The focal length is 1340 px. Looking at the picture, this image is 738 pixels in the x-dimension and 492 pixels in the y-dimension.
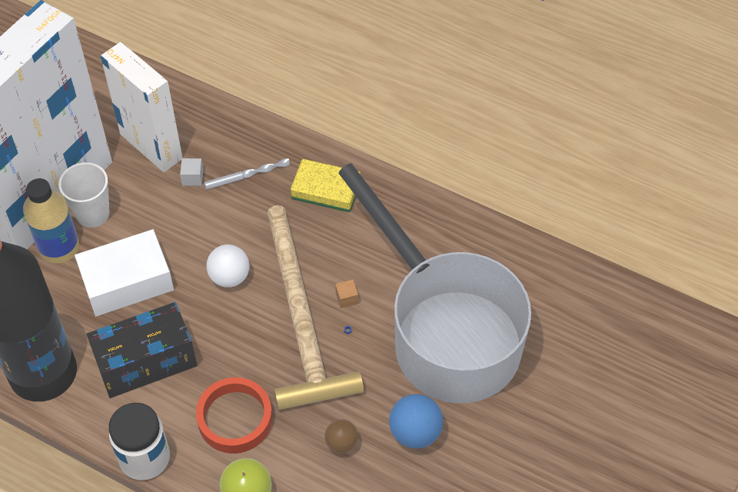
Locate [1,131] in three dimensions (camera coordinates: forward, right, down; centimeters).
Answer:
(163.7, -45.0, -14.0)

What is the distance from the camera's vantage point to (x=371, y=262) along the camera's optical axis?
1810 mm

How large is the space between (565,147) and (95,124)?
48.08 inches

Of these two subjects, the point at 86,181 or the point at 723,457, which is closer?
the point at 723,457

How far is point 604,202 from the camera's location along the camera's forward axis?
2.68 m

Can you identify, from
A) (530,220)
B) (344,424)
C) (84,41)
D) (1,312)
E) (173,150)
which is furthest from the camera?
(530,220)

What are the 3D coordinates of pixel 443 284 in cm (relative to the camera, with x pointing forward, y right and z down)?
(176.0, 9.8, 5.1)

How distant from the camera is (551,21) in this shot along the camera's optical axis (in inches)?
115.84

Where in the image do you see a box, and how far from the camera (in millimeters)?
(142, 349), 1658 millimeters

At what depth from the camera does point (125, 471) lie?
1625 mm

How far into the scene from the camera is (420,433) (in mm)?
1614

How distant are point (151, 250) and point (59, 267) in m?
0.14

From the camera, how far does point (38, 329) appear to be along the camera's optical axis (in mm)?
1566

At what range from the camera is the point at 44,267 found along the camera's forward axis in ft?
5.92

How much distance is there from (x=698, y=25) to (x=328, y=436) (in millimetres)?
1677

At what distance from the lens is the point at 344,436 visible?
5.338 feet

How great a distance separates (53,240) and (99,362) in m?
0.21

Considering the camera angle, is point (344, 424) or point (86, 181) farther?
point (86, 181)
